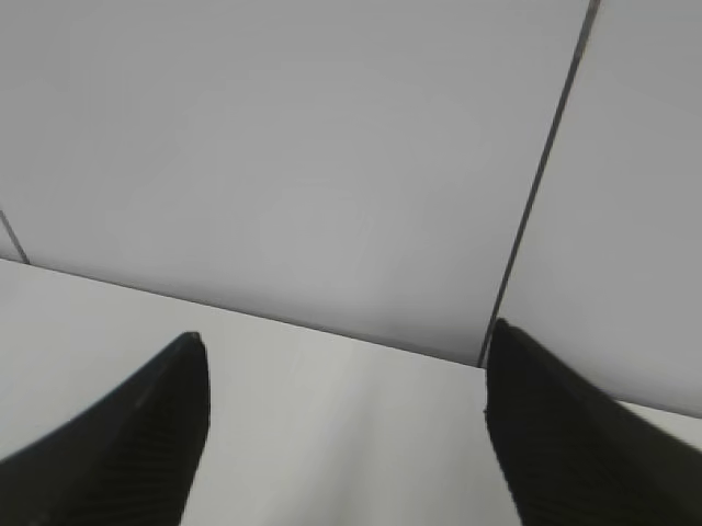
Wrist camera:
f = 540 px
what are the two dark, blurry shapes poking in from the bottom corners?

probably the gripper's fingers

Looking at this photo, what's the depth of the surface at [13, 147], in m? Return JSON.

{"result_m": 0.407}

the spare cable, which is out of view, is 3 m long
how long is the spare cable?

3 m

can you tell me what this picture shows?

two dark gripper fingers reach over an empty white surface, with plain grey panels split by dark seams behind it.

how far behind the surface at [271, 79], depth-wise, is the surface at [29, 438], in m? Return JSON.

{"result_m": 0.060}

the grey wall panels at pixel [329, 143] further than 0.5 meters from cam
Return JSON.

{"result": false}

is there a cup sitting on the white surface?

no, there isn't

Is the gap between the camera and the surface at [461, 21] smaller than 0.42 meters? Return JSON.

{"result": true}

